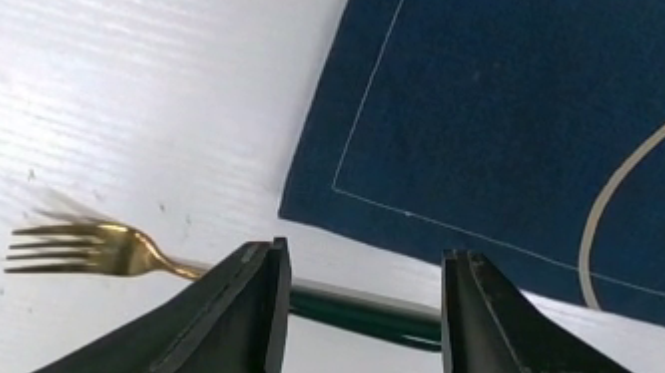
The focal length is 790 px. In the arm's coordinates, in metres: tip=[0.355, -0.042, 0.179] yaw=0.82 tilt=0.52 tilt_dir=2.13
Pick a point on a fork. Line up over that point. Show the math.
Fork: at (96, 248)
Spot straight below the gripper: (316, 60)
Gap right in the image ≈ -0.093 m
Gap up in the image ≈ -0.079 m
Image right, in the arm's axes = (cos(yaw), sin(yaw)) = (cos(0.82), sin(0.82)) = (0.682, 0.731)
Image up, in the arm's axes = (-sin(yaw), cos(yaw)) = (-0.731, 0.682)
Move = gap right × image right + gap up × image up = -0.093 × (0.682, 0.731) + (-0.079) × (-0.731, 0.682) = (-0.006, -0.122) m
New position = tip + move = (0.355, -0.042) + (-0.006, -0.122) = (0.349, -0.164) m
Distance to move = √((-0.006)² + (-0.122)²) = 0.122 m
Already lined up (within 0.02 m)? 0.122 ≥ 0.02, so no
